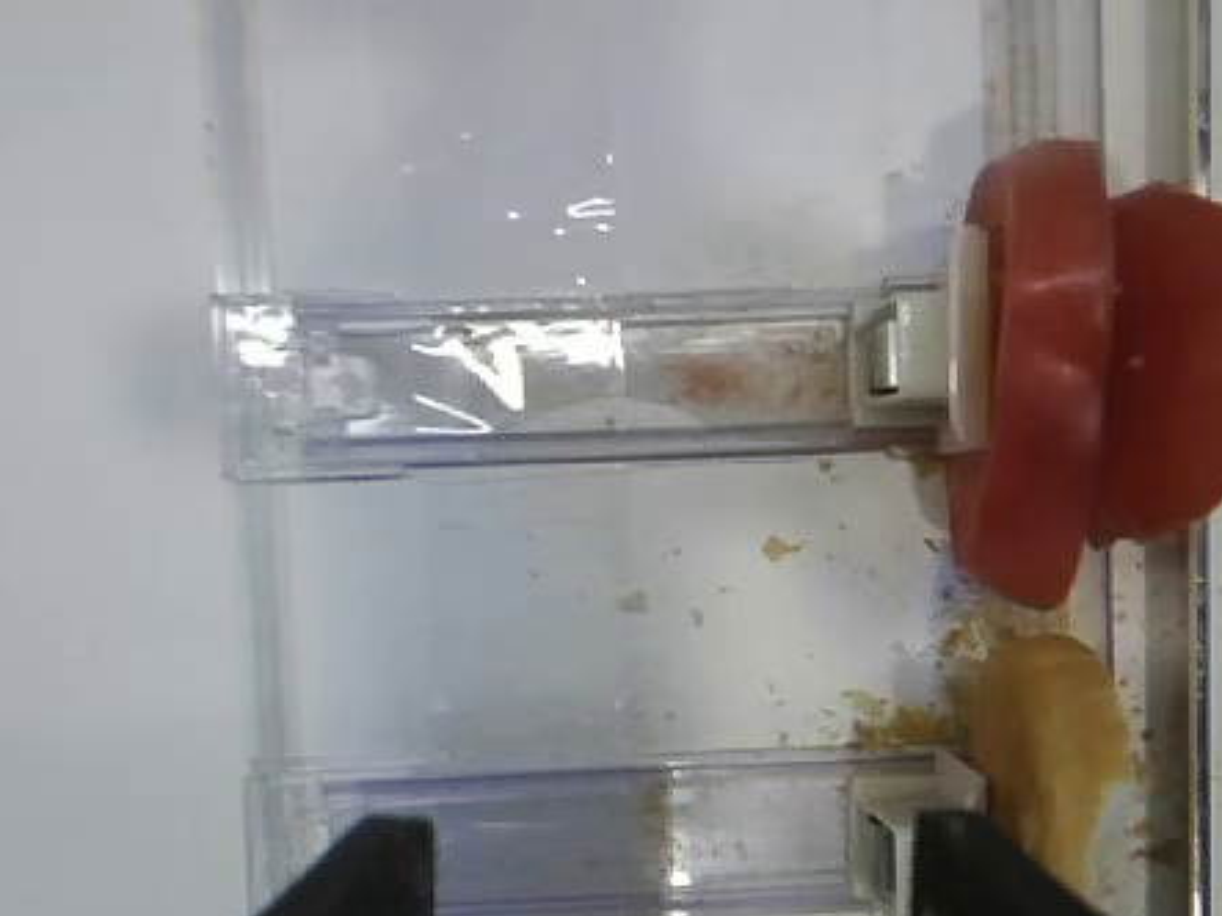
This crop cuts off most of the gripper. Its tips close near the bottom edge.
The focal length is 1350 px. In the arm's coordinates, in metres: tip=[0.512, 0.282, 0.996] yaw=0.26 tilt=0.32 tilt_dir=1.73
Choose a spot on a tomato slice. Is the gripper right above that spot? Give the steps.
Tomato slice: at (1206, 360)
Going straight down, the gripper lands at: (634, 677)
Offset right in the picture ≈ 0.093 m
Offset up in the picture ≈ 0.060 m
Picture right, in the arm's axes = (cos(yaw), sin(yaw)) = (cos(0.26), sin(0.26)) = (0.966, 0.257)
Picture up, in the arm's axes = (-sin(yaw), cos(yaw)) = (-0.257, 0.966)
Move = offset right × picture right + offset up × picture up = 0.093 × (0.966, 0.257) + 0.060 × (-0.257, 0.966) = (0.074, 0.082) m
Goal = tip + move = (0.512, 0.282) + (0.074, 0.082) = (0.586, 0.364) m
Distance to move = √(0.074² + 0.082²) = 0.110 m
Lined up (within 0.02 m)? 0.110 ≥ 0.02, so no
